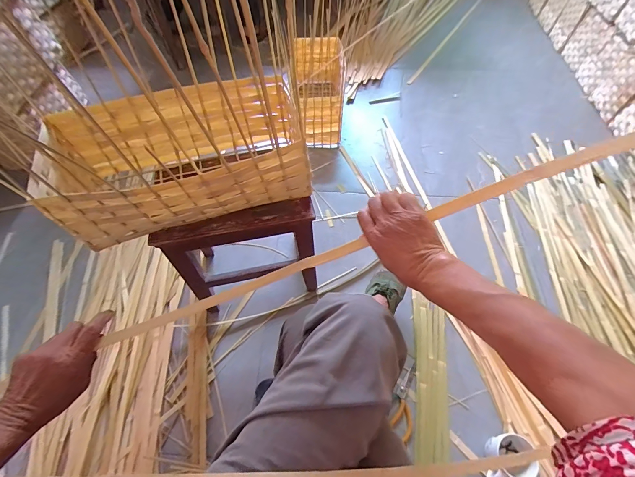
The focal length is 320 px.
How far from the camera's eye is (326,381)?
33.7 cm

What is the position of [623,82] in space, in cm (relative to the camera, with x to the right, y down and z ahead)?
(118.8, -60.7, 122.6)

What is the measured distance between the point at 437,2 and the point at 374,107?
1.13m

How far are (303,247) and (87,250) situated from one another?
799 mm

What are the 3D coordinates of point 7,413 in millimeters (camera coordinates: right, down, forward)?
(-364, 206, 370)

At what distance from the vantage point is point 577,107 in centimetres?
131.9

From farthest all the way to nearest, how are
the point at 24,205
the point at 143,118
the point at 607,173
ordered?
the point at 24,205, the point at 607,173, the point at 143,118

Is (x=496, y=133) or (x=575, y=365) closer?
(x=575, y=365)

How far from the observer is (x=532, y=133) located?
1237 mm

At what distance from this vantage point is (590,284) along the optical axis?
919 mm

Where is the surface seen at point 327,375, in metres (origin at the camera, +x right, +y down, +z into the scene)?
(0.011, 0.148, 0.340)

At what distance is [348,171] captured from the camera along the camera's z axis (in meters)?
1.19

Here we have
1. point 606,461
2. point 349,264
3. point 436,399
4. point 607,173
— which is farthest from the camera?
point 607,173

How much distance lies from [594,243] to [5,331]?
2.01m

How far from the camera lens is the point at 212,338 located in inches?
34.48

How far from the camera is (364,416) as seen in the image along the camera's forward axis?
1.113 ft

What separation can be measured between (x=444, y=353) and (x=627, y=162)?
959mm

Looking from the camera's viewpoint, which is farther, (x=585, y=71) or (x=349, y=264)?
(x=585, y=71)

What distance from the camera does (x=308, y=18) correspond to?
53.49 inches

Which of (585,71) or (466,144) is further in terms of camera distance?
(585,71)

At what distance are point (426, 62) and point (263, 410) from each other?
5.735ft

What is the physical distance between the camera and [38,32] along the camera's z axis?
1.16 meters

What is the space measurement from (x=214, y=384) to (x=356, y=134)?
1047 mm
